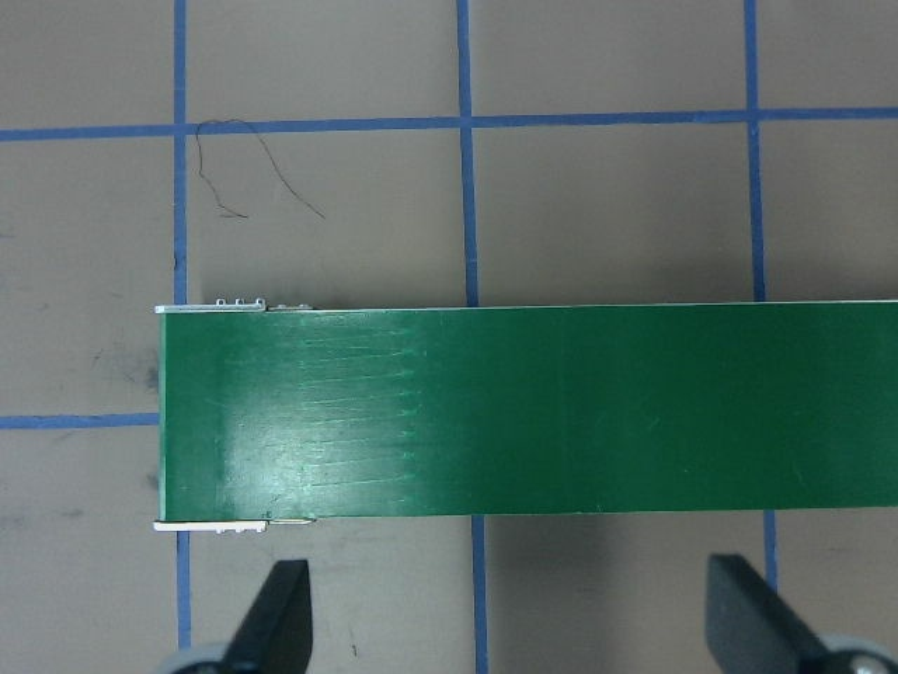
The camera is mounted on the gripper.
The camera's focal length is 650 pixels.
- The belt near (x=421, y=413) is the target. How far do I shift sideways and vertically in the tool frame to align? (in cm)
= 3.5 left; 2.9 down
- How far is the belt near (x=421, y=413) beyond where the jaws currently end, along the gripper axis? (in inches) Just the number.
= 12.1
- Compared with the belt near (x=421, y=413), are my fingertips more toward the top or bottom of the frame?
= bottom
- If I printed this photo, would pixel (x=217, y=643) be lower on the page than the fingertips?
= yes
